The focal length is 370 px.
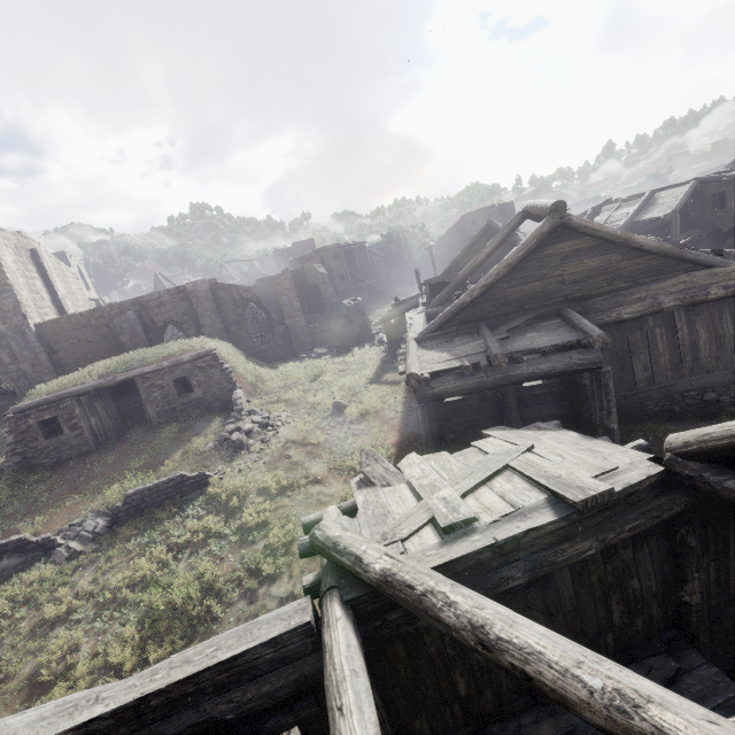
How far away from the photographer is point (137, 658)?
7.89 m

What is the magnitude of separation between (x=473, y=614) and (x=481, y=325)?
879 cm

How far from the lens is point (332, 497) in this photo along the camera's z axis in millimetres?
11242

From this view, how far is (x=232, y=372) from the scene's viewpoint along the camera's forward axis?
707 inches

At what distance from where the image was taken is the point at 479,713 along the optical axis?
516 centimetres

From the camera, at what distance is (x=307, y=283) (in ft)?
132

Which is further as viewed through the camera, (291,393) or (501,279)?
(291,393)

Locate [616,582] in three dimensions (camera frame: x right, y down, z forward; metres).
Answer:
(3.43, 2.97, 5.06)

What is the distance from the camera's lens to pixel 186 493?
12445 millimetres

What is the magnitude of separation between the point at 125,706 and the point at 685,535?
699 centimetres

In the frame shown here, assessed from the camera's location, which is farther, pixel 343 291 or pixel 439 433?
pixel 343 291

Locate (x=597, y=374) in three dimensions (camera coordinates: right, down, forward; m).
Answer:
(5.53, 0.18, 8.83)

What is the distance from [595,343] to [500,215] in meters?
53.4

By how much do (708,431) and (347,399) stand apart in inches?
534

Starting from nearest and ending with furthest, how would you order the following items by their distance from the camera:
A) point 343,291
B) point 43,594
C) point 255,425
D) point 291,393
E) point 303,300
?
point 43,594 < point 255,425 < point 291,393 < point 303,300 < point 343,291

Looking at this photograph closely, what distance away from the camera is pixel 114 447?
53.0 ft

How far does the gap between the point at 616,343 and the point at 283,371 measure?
1570cm

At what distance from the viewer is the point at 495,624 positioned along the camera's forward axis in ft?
10.1

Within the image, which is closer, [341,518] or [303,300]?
[341,518]

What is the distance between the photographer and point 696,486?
4.43m

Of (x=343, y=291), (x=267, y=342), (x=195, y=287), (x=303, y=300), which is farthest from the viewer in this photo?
(x=343, y=291)

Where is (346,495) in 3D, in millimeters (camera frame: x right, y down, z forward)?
(-643, 3874, 11117)

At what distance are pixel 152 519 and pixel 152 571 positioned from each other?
7.24 ft
